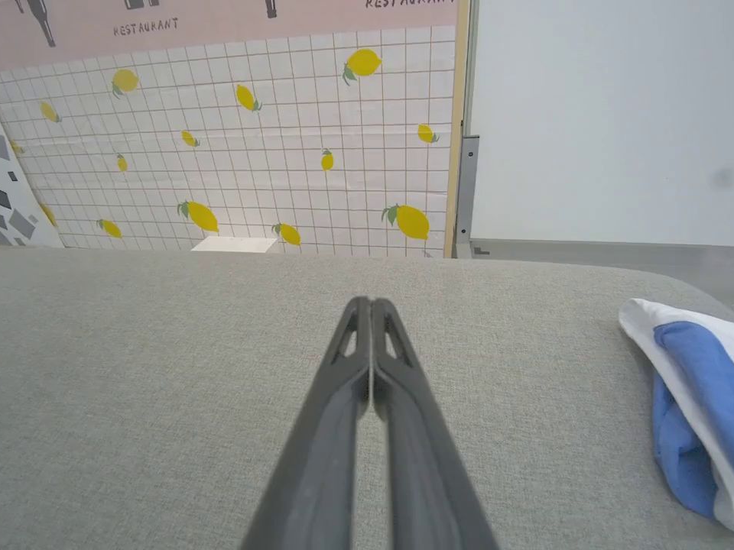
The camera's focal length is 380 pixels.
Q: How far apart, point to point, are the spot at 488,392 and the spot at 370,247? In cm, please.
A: About 74.3 cm.
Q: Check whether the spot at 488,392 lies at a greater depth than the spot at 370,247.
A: Nope.
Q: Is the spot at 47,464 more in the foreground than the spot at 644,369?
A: Yep.
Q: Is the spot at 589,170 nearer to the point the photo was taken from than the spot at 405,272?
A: Nope.
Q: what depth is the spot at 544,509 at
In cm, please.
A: About 19.9 cm.
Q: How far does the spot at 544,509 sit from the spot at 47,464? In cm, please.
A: About 30.2 cm.
